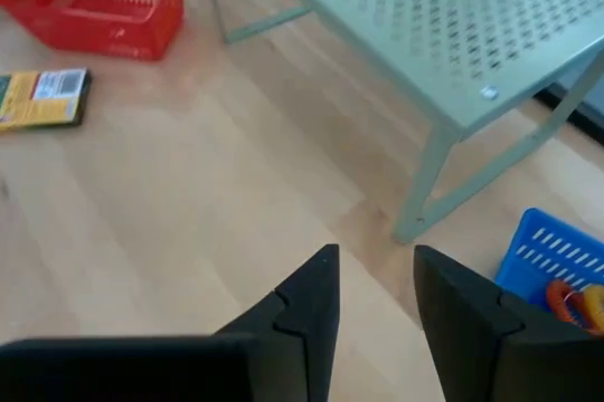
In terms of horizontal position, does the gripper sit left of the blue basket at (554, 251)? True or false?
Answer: true
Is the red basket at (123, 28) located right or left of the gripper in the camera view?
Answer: left
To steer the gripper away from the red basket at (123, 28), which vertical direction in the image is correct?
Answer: down
